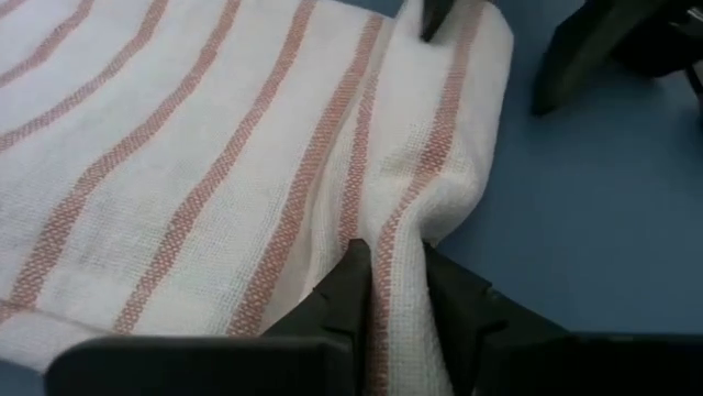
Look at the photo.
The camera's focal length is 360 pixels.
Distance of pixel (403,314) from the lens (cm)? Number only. 8.0
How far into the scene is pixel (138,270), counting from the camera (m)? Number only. 0.111
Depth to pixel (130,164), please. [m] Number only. 0.125
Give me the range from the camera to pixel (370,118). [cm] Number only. 12.4
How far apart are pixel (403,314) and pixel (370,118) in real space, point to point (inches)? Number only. 2.8
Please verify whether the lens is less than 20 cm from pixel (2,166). Yes
